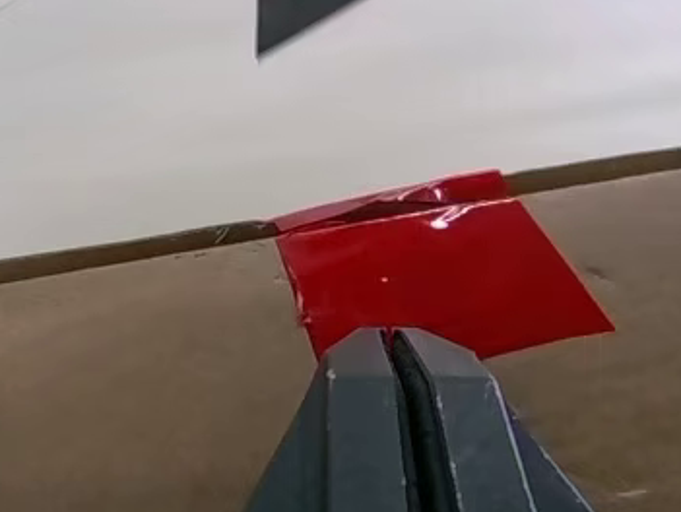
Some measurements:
Question: Along the viewing direction, how far away is point (x=105, y=460)?
1. 21.5 centimetres
2. 10.1 centimetres
Answer: 2. 10.1 centimetres

Question: Compute the depth of point (x=88, y=501) in camera coordinates.
1. 18.5 centimetres
2. 9.6 centimetres
Answer: 2. 9.6 centimetres

Question: Give the 3D distance separating point (x=105, y=460) and point (x=551, y=231).
1. 35.4 centimetres
2. 17.2 centimetres
3. 8.3 centimetres
4. 4.0 centimetres
Answer: 3. 8.3 centimetres

